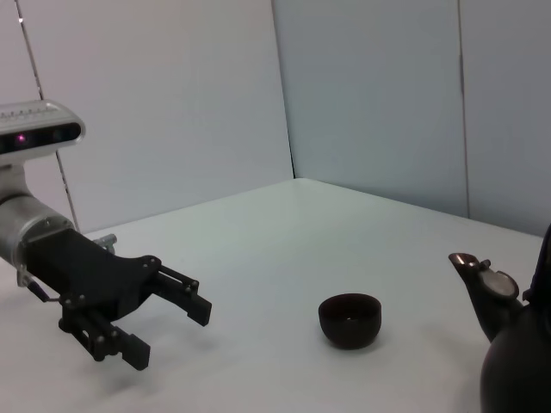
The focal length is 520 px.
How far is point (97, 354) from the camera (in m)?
0.364
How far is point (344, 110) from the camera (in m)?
0.849
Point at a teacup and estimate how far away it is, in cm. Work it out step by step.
Pixel: (350, 321)
Edges: (319, 321), (380, 321)
Apparent size = 380 - 319 = 61 px
Physical size: about 4.8 cm
Distance = focal length * physical size / apparent size = 520 * 4.8 / 61 = 40.9 cm
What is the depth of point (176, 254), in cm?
68.9
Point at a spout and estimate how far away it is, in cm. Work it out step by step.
Pixel: (478, 277)
Edges: (470, 298), (511, 278)
Apparent size = sqrt((511 - 470)^2 + (298 - 278)^2) = 46 px
Physical size: about 2.8 cm
Distance = focal length * physical size / apparent size = 520 * 2.8 / 46 = 31.7 cm
